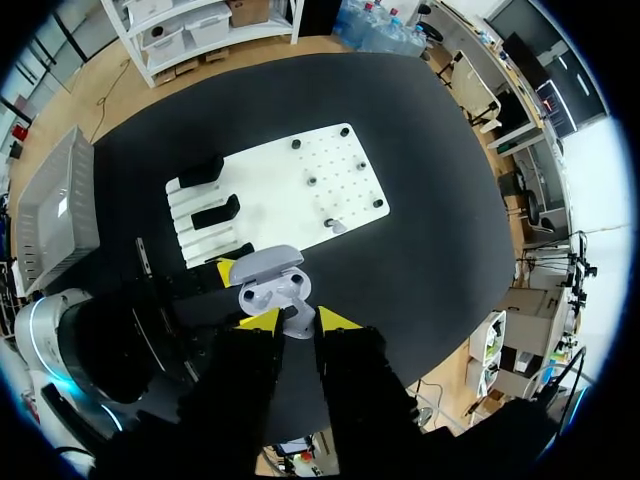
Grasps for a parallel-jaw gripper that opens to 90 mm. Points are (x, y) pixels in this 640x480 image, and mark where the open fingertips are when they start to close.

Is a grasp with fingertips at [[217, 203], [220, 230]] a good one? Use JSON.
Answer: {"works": true}

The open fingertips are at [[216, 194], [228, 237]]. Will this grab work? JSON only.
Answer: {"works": true}

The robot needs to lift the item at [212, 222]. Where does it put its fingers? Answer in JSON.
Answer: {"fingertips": [[214, 201], [224, 232]]}

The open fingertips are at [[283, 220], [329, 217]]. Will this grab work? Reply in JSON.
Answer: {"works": false, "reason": "finger_hits_object"}

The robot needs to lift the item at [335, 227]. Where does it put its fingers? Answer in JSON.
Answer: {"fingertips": [[319, 232], [343, 220]]}

